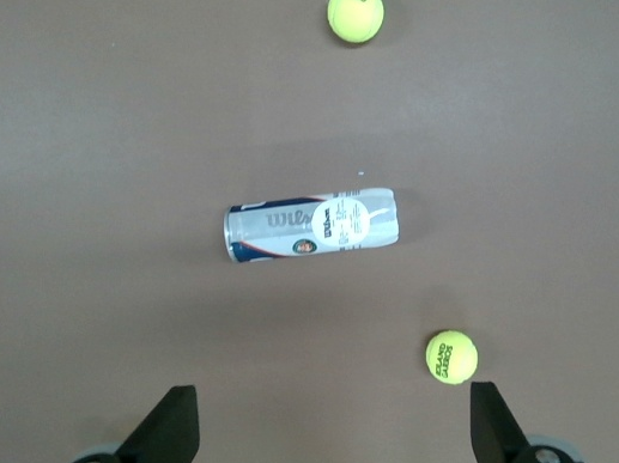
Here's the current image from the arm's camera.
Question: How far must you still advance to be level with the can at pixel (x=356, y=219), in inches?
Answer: Still 15.9 inches.

